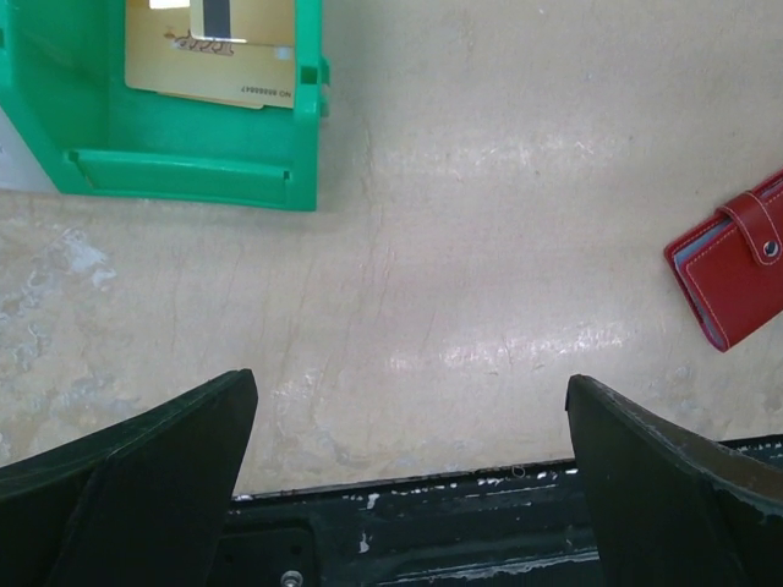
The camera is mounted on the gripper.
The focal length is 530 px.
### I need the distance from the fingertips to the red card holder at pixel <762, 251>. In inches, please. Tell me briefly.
My estimate: 10.6 inches.

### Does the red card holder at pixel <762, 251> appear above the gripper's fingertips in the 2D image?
Yes.

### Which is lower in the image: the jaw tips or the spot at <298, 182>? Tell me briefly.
In the image, the jaw tips appear lower than the spot at <298, 182>.

